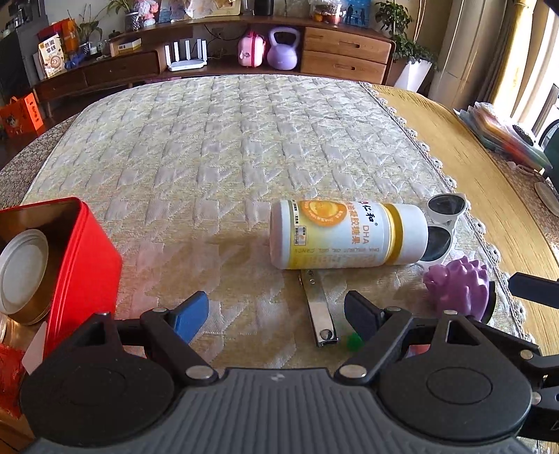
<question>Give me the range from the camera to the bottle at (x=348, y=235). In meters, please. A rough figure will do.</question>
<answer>0.15 meters.</answer>
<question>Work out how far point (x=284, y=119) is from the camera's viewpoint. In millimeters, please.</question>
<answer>306 millimeters.</answer>
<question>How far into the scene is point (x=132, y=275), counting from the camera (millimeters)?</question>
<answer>168 millimeters.</answer>
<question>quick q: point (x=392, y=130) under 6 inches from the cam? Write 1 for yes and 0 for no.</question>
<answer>0</answer>
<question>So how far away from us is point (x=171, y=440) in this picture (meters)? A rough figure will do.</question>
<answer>0.04 meters.</answer>
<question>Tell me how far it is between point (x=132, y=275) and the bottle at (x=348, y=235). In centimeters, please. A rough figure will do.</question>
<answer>15 centimeters.</answer>
